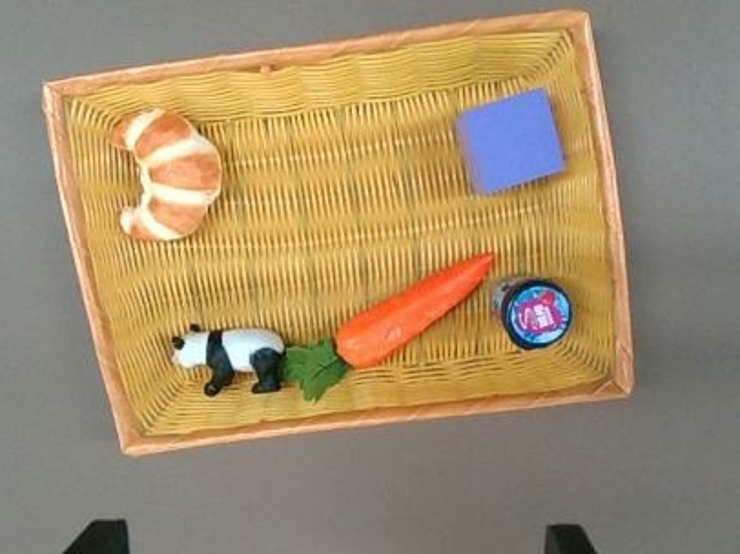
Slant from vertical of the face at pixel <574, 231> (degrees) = 27°
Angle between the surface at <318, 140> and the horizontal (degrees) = 2°
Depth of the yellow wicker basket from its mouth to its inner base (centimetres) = 6.3 cm
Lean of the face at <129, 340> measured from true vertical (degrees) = 29°
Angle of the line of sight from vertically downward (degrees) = 6°
